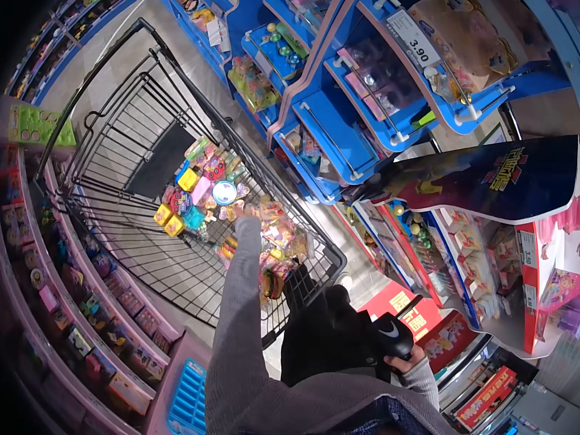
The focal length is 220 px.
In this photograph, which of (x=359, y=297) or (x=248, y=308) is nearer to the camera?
(x=248, y=308)

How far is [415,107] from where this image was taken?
41.5 centimetres

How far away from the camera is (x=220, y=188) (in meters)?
0.794

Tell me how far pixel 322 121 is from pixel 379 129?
0.754 ft

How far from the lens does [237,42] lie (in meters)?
0.638

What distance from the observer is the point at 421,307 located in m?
1.444

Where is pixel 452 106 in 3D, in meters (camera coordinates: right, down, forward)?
(0.237, -0.171, 0.239)

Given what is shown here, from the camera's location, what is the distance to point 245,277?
450mm

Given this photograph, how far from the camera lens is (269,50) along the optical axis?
0.552 m

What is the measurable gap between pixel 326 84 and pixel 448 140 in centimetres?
127.0

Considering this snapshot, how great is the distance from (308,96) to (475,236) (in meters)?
0.613

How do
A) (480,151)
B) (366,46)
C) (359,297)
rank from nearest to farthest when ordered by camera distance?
(366,46), (480,151), (359,297)

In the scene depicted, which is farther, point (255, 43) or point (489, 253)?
point (255, 43)

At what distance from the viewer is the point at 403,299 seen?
4.731ft

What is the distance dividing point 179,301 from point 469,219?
72.6 centimetres

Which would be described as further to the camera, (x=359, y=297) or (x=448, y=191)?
(x=359, y=297)

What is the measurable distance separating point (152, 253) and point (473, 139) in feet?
6.788

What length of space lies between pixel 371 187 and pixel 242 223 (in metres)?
0.479

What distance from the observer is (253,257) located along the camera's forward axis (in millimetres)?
535

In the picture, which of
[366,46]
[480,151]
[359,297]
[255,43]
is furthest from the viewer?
[359,297]

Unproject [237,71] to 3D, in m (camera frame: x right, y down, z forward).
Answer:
(-0.218, -0.551, 0.707)

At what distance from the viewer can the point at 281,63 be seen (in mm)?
565

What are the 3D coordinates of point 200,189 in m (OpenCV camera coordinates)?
(-0.330, -0.100, 0.765)
